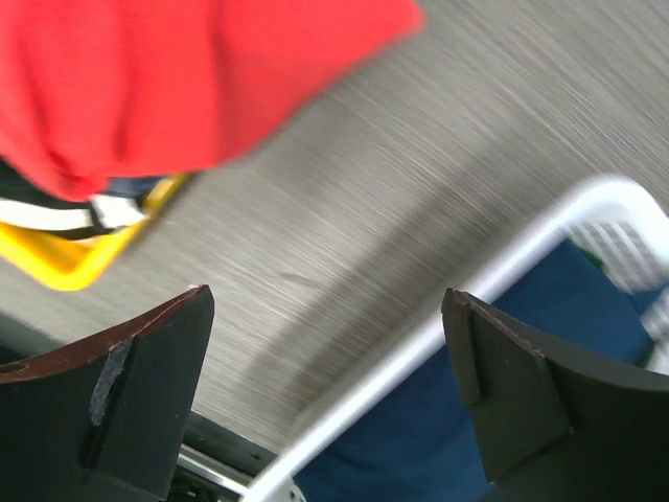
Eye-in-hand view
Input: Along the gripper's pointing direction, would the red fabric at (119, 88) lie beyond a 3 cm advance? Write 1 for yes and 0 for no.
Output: 1
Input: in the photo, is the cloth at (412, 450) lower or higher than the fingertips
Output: lower
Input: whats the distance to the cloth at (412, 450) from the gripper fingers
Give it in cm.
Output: about 16.8 cm
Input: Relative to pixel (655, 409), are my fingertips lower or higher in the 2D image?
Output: higher
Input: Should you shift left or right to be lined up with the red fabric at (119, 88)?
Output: left
